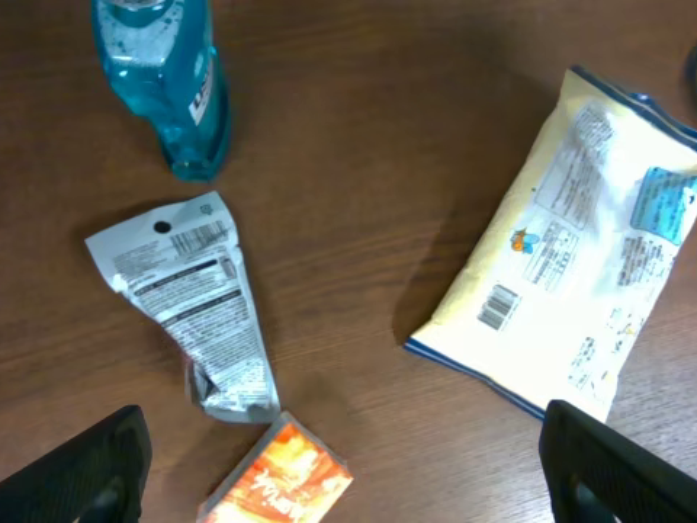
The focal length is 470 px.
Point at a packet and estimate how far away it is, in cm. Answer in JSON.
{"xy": [542, 313], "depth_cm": 29.2}
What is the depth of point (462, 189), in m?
0.320
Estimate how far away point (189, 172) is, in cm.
27.1
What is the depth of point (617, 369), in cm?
30.0
